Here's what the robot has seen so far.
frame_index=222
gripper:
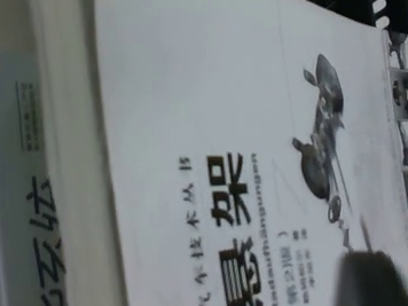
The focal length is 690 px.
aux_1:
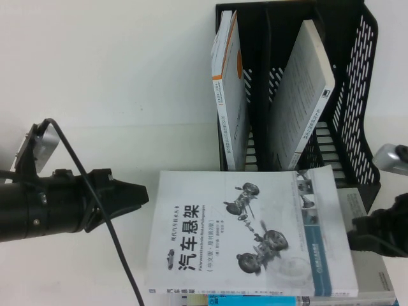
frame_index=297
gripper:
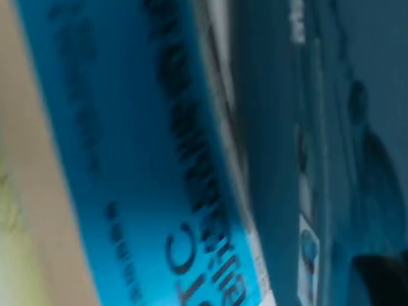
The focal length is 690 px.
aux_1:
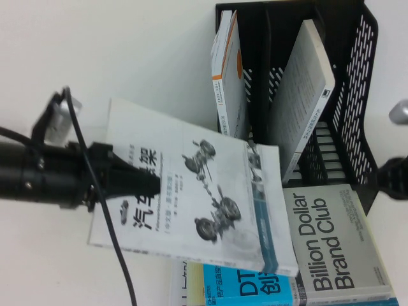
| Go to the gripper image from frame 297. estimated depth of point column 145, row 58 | 0.288 m. |
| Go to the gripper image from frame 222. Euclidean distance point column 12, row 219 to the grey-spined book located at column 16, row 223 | 0.002 m. |
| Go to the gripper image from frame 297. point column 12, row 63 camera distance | 0.233 m. |
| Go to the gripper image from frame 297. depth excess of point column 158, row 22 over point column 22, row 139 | 0.059 m. |
